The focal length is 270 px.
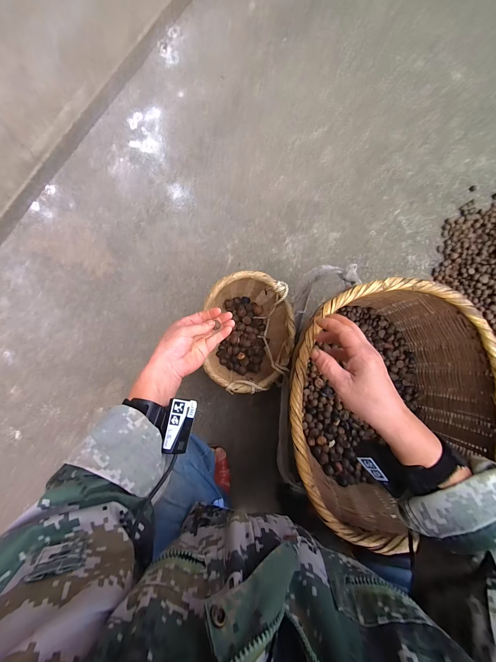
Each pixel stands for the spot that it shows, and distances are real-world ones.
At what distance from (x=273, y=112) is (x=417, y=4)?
0.573 meters

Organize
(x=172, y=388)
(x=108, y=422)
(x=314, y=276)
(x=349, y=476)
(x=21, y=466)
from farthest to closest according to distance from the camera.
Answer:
1. (x=21, y=466)
2. (x=349, y=476)
3. (x=314, y=276)
4. (x=172, y=388)
5. (x=108, y=422)

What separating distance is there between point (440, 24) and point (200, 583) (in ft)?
4.673

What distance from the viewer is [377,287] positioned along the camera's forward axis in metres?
0.426

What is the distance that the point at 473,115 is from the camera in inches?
31.72

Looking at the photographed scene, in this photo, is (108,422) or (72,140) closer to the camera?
(108,422)

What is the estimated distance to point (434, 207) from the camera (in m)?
0.782

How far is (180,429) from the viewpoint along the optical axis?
1.166ft

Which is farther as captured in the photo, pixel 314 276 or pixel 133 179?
pixel 133 179

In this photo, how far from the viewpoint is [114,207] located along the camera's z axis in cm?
77.5

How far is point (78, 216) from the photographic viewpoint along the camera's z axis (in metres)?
0.776

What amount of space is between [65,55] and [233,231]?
2.188 ft

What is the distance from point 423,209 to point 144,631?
992 mm

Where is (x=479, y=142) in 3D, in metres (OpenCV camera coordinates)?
(0.678, -0.552, 0.798)

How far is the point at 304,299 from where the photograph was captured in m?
0.591

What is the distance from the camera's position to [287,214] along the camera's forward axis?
0.775 m

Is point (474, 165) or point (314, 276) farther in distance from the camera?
point (474, 165)

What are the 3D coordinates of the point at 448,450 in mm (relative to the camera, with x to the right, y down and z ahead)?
(208, 125, 283)

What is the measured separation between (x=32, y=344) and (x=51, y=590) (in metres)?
0.721

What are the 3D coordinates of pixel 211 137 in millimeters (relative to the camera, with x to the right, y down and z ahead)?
(-106, -557, 783)

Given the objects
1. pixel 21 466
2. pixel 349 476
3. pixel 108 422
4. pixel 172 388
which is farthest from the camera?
pixel 21 466

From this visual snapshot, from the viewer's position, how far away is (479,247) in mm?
763

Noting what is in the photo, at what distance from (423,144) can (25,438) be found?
1.415 m
